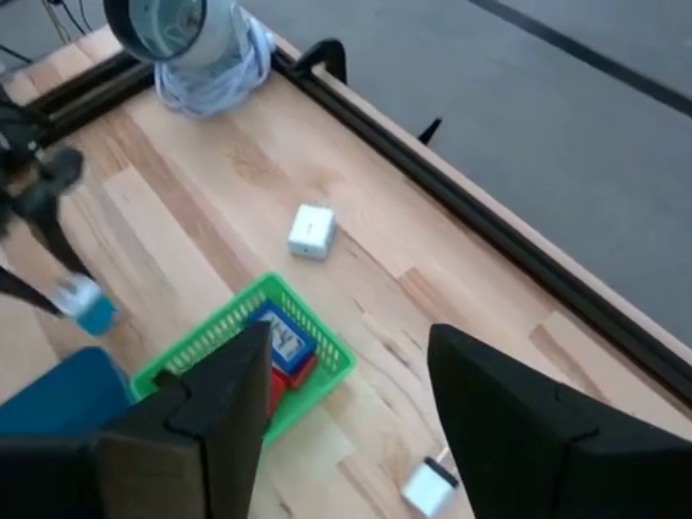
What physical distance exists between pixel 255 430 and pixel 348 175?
46.4cm

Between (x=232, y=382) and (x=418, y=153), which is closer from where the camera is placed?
(x=232, y=382)

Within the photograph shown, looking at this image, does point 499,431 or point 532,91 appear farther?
point 532,91

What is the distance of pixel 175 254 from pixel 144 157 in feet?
0.505

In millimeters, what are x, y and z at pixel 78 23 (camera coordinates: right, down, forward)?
(-887, -783, 1485)

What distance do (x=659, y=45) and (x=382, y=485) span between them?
2.221 metres

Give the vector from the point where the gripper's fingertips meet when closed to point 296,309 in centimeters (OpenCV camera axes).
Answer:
(-4.5, 2.4, 29.4)

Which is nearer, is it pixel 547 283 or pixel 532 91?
pixel 547 283

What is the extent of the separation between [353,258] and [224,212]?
0.156 m

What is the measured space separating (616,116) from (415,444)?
178.0cm

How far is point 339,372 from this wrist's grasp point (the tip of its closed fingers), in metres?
0.286

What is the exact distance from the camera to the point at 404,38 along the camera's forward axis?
2.042 metres

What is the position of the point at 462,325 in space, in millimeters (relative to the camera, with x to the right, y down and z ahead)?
(106, 60, 441)

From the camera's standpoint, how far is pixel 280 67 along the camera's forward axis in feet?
2.008

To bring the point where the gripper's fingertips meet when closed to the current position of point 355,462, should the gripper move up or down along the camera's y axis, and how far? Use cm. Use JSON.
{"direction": "down", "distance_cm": 14.7}

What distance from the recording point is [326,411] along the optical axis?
15.98 inches

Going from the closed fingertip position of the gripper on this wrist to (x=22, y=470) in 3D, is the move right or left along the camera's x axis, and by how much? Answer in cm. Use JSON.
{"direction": "left", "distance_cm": 2.7}

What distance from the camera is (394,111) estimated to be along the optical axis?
5.976 ft

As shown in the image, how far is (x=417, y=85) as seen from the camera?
1.889 m

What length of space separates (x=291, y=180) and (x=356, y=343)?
8.08 inches

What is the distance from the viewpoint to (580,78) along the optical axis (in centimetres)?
187.1

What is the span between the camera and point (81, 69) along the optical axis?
646 millimetres

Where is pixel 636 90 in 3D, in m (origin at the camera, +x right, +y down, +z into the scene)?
(1.074, -0.630, 1.826)

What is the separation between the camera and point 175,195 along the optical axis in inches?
20.82

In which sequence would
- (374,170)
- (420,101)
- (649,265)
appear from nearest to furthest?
(374,170)
(649,265)
(420,101)

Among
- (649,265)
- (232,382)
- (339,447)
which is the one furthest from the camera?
(649,265)

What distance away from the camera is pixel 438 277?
0.466 meters
